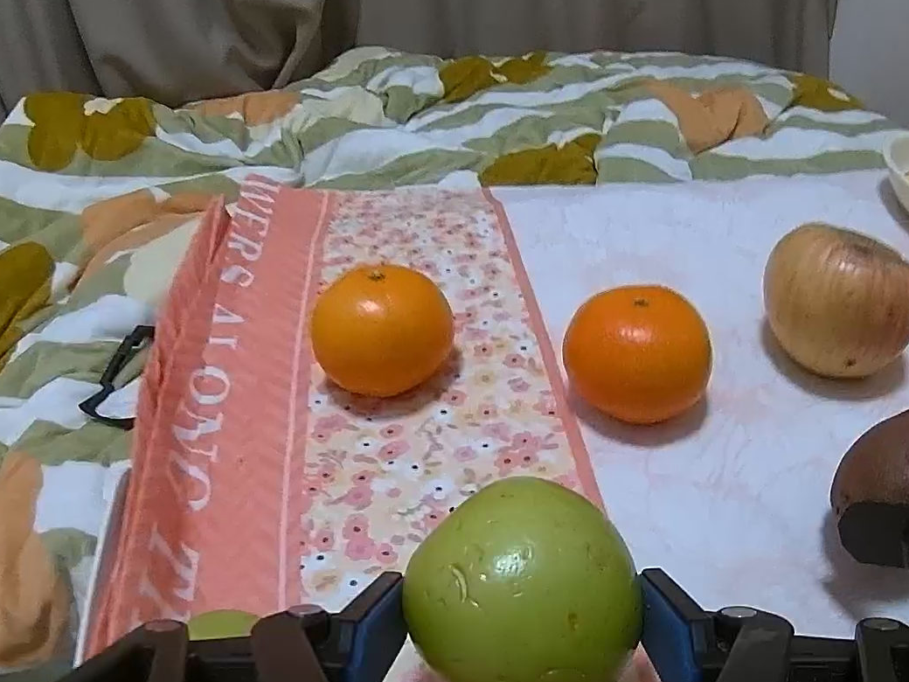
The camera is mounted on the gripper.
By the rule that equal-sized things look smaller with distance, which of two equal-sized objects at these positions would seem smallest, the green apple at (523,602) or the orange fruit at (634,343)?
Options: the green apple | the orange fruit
the orange fruit
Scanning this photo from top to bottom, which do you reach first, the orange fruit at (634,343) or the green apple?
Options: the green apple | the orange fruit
the orange fruit
